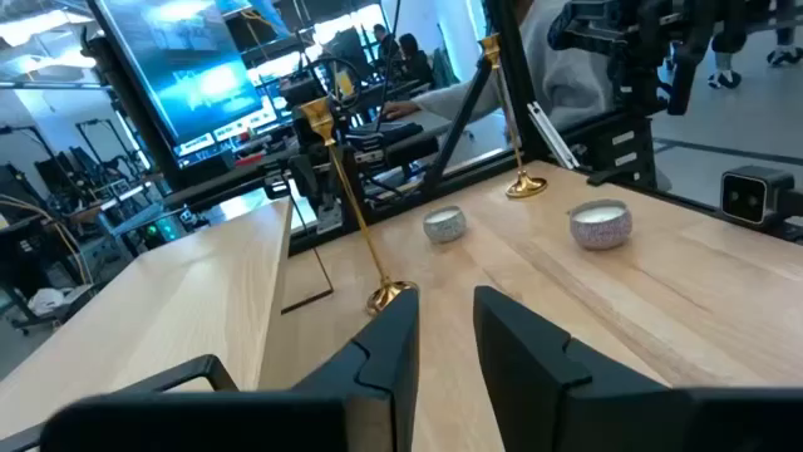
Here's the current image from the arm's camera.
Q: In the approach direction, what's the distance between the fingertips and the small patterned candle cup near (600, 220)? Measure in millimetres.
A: 306 millimetres
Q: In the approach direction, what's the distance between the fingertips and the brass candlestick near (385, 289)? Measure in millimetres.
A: 347 millimetres
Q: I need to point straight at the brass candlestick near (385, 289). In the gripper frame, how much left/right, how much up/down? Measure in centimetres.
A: Left: 3.5 centimetres, then down: 18.2 centimetres
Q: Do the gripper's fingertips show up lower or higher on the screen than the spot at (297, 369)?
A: Higher
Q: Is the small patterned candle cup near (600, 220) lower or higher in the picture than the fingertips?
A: Higher
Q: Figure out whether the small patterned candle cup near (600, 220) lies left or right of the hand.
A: Right
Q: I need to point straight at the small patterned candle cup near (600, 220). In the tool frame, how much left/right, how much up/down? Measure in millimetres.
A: Right: 193 millimetres, then down: 79 millimetres
